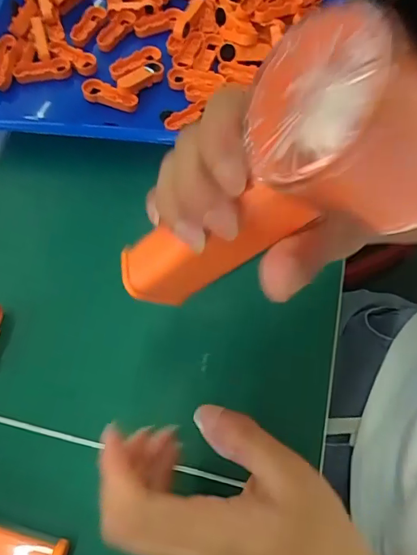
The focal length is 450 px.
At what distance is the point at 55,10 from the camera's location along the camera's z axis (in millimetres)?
414

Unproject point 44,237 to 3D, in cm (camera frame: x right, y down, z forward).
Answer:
(-12.9, -3.2, 34.7)

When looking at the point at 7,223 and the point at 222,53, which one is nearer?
the point at 7,223

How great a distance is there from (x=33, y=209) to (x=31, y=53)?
0.158 m

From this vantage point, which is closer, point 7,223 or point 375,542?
point 375,542

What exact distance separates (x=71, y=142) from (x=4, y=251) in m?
0.101

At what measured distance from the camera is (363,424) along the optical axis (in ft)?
1.149

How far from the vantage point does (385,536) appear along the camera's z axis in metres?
0.279

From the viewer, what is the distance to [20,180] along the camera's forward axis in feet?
1.146

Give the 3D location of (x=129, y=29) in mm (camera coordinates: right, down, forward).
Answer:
(-76, -239, 422)

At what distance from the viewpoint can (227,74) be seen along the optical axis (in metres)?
0.402

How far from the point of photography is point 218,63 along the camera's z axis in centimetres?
40.8

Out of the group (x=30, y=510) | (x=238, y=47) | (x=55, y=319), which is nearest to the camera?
(x=30, y=510)

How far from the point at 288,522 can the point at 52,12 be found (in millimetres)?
453

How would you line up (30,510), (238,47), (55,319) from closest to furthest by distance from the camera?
(30,510), (55,319), (238,47)

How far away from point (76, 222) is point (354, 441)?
276 mm

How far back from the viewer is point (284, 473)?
20.8cm

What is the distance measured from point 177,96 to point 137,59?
49mm

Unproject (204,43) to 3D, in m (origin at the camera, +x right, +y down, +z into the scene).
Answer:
(-0.004, -0.219, 0.413)

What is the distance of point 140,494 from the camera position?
0.192m

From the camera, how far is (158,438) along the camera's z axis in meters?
0.246

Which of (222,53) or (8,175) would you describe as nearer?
(8,175)

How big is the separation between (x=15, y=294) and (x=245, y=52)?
29.0cm
